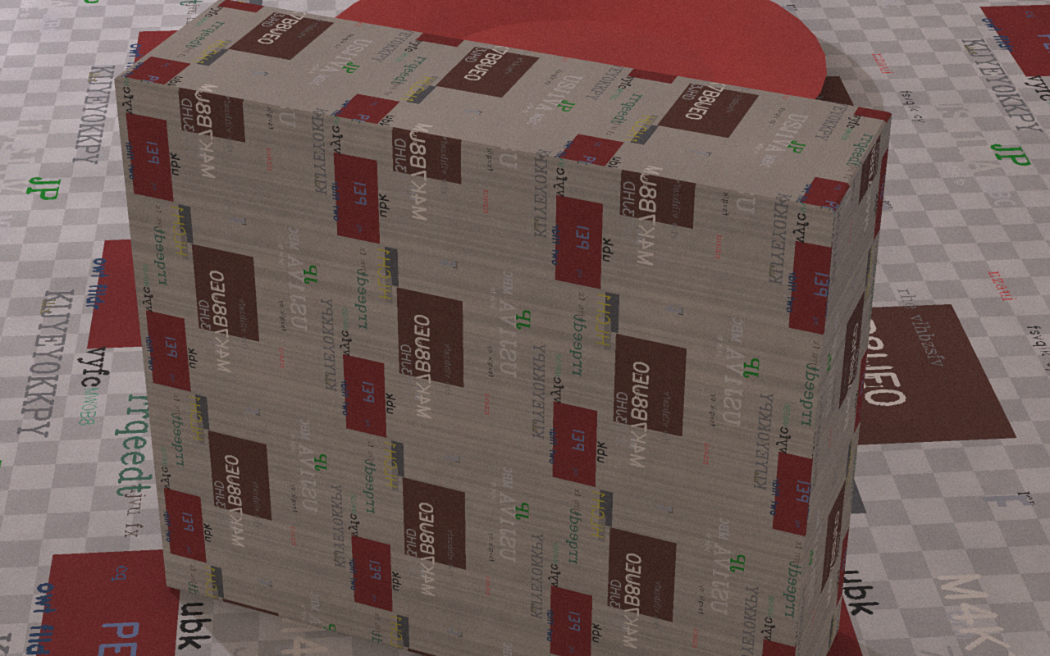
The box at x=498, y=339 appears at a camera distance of 59.7 centimetres.
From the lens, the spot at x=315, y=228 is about 60.2 centimetres away.
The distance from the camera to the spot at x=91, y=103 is 100.1 centimetres.
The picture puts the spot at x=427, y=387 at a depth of 61.5 centimetres.
